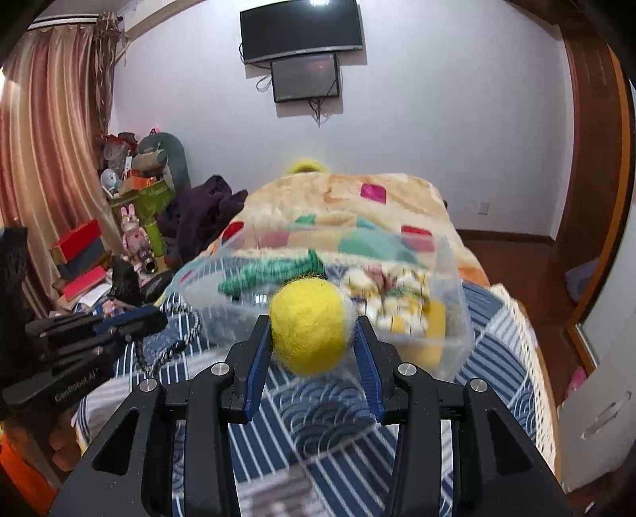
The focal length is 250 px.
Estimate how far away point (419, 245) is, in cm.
27.3
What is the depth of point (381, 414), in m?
0.063
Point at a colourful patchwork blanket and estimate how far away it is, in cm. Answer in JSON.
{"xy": [338, 199], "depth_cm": 71.6}
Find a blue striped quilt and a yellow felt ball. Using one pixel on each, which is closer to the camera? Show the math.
Blue striped quilt: at (318, 418), depth: about 17.2 cm
Yellow felt ball: at (308, 326), depth: about 9.5 cm
Depths: 9.5 < 17.2
Answer: yellow felt ball
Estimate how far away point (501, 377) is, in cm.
16.2
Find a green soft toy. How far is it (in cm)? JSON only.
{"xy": [270, 271], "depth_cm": 24.4}
